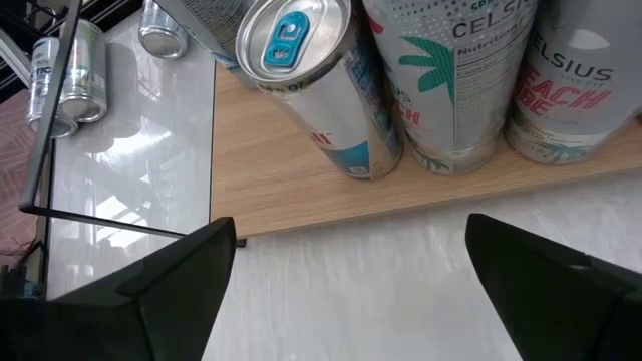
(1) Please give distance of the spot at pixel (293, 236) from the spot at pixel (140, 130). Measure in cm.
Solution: 27.8
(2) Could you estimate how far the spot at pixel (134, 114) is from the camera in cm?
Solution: 44.8
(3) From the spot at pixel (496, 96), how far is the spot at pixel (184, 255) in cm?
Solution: 13.4
